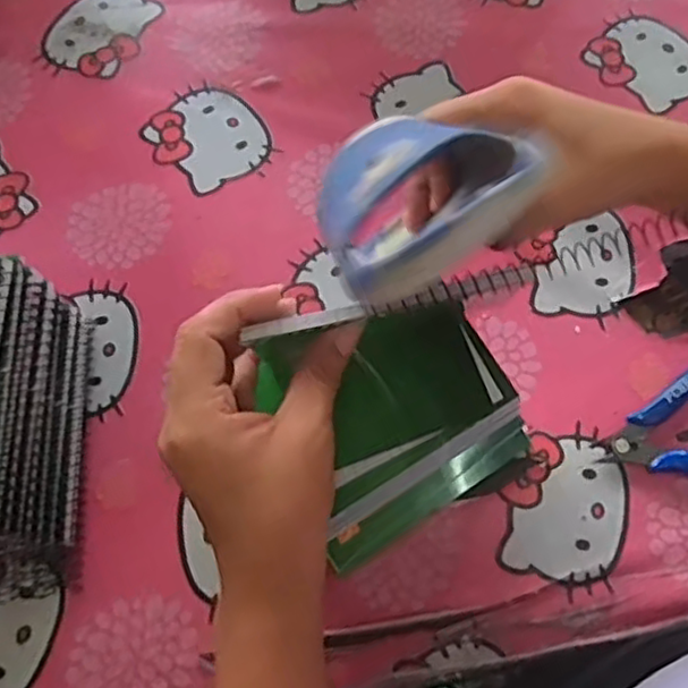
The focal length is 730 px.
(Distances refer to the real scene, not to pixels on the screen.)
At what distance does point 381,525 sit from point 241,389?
0.122 metres

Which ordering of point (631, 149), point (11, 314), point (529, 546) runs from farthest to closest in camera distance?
point (529, 546)
point (11, 314)
point (631, 149)

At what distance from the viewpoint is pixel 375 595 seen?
417mm

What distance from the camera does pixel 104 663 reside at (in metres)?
0.430

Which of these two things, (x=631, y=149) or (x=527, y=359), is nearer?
(x=631, y=149)

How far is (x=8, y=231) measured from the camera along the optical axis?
50.8 centimetres

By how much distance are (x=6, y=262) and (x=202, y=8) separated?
0.278m

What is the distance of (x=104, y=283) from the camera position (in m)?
0.488

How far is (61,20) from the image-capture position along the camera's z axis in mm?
551

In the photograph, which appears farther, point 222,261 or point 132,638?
point 222,261

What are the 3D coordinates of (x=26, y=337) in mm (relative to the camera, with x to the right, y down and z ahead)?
(-160, -5, 395)

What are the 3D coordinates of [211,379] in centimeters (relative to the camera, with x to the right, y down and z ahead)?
(-5.2, 1.3, 30.2)

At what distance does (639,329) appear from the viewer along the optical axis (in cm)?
44.1

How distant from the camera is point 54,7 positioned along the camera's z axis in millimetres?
555

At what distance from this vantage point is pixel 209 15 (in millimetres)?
541

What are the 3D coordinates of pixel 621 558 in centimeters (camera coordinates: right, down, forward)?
(15.4, 11.7, 41.1)

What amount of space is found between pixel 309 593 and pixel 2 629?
0.226m

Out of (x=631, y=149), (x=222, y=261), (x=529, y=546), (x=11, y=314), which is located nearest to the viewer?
(x=631, y=149)

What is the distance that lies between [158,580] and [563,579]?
0.224 metres

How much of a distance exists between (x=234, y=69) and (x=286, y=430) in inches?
12.80

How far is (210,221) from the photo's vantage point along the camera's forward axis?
0.493m

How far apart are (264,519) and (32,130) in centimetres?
37.1
